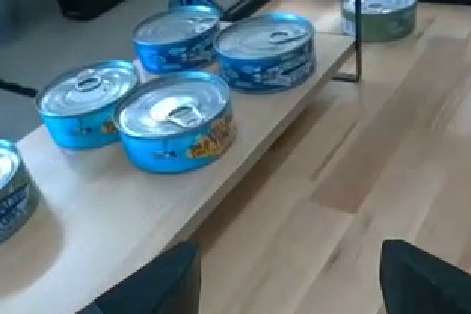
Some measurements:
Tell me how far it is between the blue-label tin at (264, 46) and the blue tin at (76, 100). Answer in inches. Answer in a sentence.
A string stretched from the blue-label tin at (264, 46) to the blue tin at (76, 100) would measure 6.2 inches.
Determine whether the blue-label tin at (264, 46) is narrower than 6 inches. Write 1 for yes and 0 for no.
1
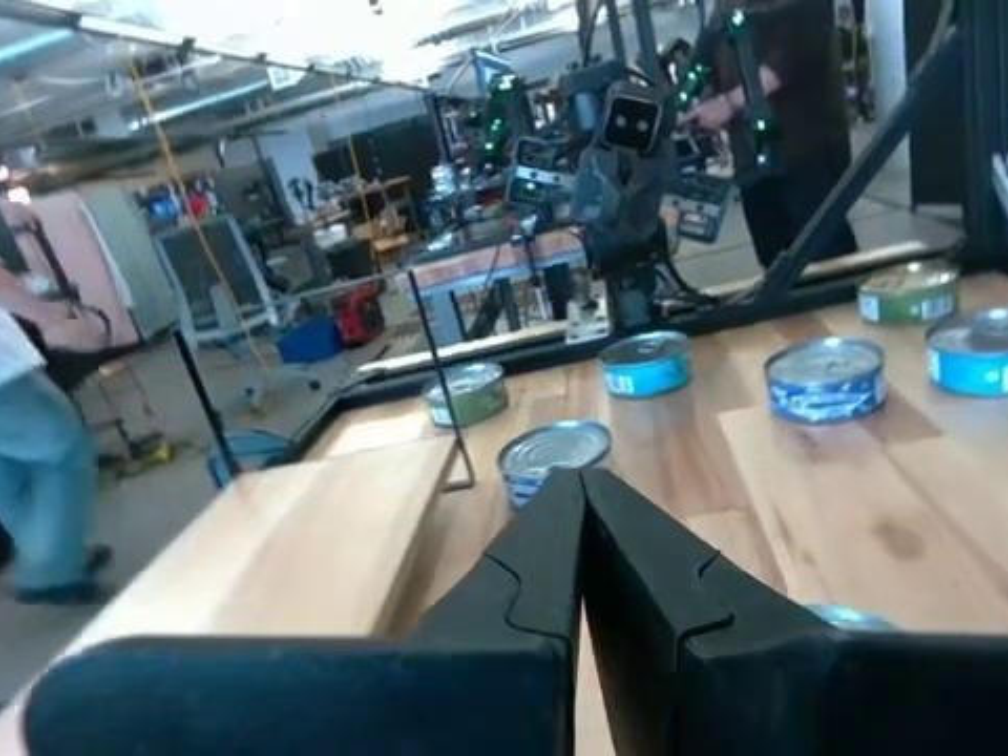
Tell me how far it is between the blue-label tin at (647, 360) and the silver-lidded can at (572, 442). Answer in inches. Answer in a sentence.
A string stretched from the blue-label tin at (647, 360) to the silver-lidded can at (572, 442) would measure 5.4 inches.
